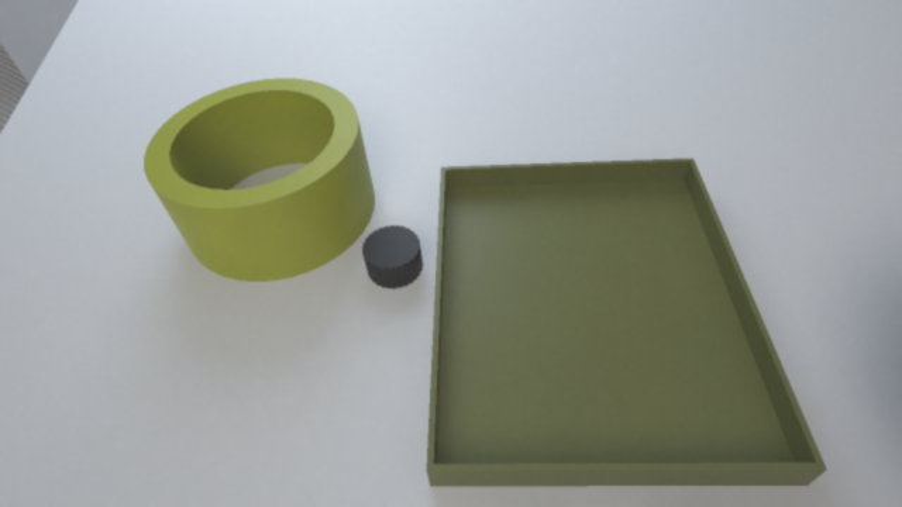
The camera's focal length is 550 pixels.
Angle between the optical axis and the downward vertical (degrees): 42
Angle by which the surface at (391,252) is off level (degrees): 0
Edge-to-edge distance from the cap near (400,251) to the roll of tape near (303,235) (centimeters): 1.4
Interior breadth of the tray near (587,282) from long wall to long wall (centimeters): 12.3
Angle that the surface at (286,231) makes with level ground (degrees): 90
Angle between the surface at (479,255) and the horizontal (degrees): 0
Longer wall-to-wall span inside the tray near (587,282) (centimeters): 15.1
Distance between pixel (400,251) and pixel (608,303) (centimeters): 9.3
